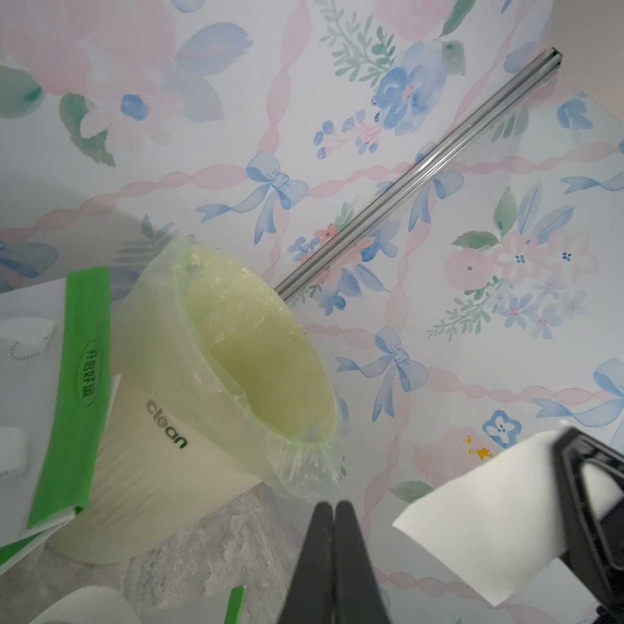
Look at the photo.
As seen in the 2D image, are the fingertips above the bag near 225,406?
No
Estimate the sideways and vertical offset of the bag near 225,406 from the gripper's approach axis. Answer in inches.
Left 3.5in, down 4.1in
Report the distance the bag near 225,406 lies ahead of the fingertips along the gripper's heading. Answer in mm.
165mm
